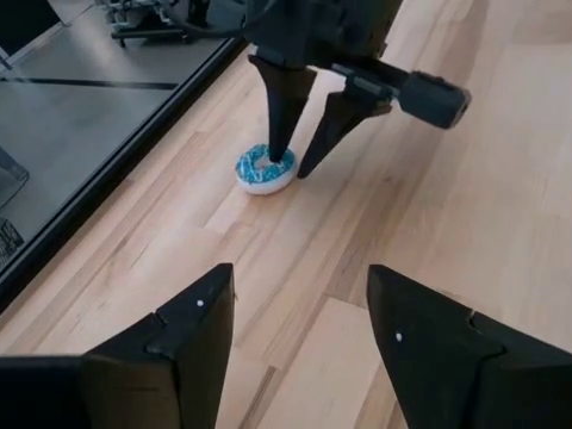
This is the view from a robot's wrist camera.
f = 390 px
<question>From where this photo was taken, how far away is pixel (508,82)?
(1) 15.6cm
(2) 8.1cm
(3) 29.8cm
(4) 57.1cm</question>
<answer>(3) 29.8cm</answer>
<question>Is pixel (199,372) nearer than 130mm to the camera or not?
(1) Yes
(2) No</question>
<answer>(1) Yes</answer>
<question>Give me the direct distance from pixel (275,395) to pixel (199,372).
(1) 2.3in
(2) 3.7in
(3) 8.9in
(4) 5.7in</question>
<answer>(4) 5.7in</answer>
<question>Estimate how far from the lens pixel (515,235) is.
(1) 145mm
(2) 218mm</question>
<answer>(2) 218mm</answer>
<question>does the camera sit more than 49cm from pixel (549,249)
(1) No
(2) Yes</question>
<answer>(1) No</answer>
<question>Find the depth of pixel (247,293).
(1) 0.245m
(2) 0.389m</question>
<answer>(1) 0.245m</answer>
